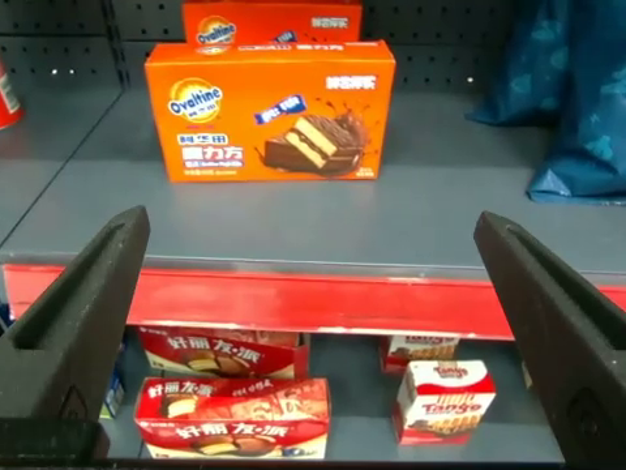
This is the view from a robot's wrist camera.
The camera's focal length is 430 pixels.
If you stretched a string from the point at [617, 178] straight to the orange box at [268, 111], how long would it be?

Around 26.9 cm, point to point.

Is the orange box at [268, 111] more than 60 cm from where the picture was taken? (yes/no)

No.

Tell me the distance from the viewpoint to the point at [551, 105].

Close to 42.3 cm.

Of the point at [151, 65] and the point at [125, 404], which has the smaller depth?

Pretty sure it's the point at [151, 65].

